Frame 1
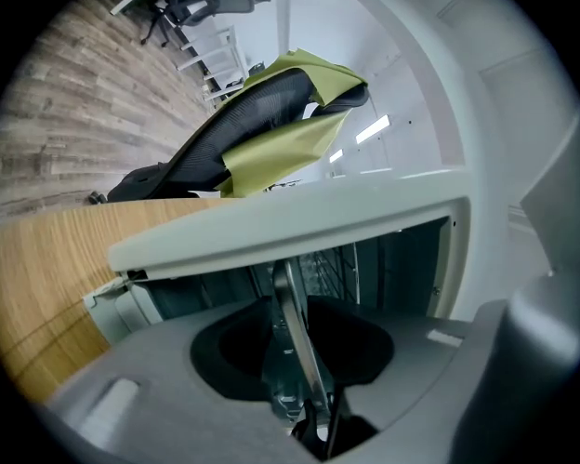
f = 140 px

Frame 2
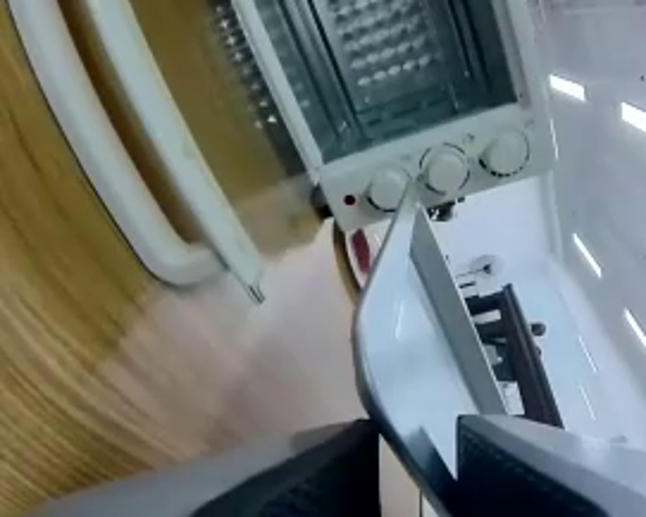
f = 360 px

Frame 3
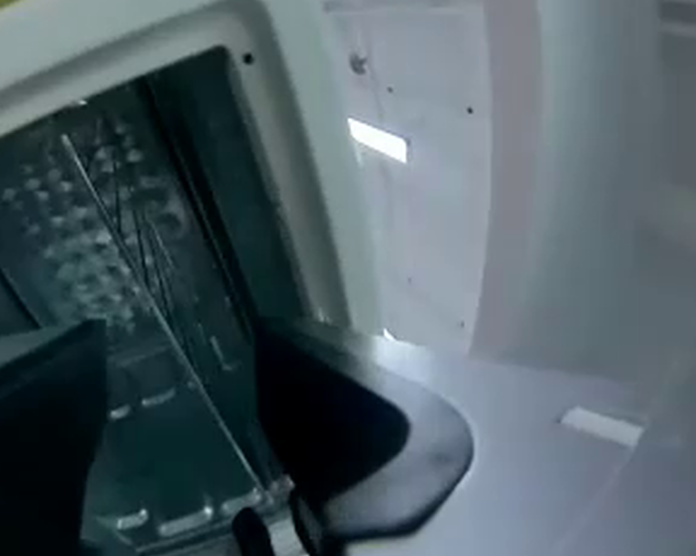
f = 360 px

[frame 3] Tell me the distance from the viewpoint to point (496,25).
The depth is 44.4 inches.
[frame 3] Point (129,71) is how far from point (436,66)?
Around 136.3 inches.
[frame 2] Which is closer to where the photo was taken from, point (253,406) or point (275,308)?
Going with point (253,406).
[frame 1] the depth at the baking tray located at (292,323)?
3.3 inches from the camera.
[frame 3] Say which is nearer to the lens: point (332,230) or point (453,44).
Looks like point (332,230).
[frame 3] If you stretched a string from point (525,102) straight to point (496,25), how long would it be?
Somewhere around 11.3 inches.
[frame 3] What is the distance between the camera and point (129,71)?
About 2.6 inches from the camera.
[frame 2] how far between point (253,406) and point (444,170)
Straight line: 10.9 inches.
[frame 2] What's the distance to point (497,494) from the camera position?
It's 2.8 inches away.
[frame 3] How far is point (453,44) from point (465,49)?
Around 4.4 inches, point to point.
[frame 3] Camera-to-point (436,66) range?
Roughly 116.4 inches.
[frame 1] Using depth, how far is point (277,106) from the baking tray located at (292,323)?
Best guess: 14.3 inches.
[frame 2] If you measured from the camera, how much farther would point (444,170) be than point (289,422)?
By about 2.9 inches.
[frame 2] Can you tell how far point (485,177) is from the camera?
Estimated at 13.7 inches.
